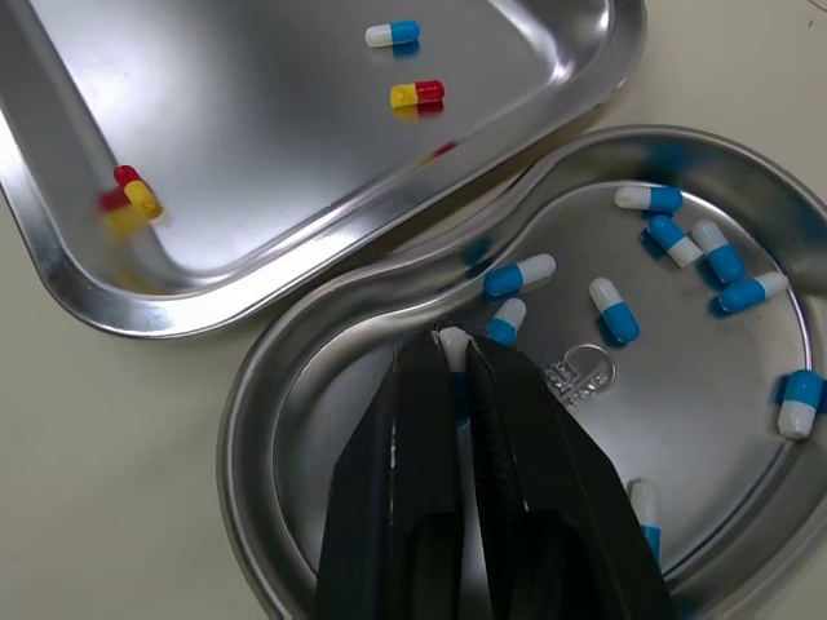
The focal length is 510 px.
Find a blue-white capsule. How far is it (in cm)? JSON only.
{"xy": [509, 278], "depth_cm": 15.2}
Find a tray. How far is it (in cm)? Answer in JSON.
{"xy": [679, 406], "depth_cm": 14.5}
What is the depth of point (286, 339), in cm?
13.6
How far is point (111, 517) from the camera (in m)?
0.144
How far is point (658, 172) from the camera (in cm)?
16.1
